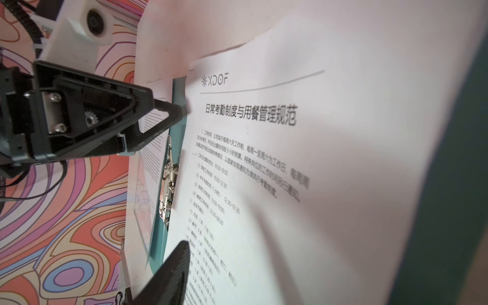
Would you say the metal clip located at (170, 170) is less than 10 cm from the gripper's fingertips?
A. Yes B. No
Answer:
B
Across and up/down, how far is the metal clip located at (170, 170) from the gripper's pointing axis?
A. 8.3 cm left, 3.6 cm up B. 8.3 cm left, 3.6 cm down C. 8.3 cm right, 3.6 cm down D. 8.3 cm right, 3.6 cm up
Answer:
B
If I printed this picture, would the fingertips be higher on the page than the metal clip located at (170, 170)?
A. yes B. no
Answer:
B
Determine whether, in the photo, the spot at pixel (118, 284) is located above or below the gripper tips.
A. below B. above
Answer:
A
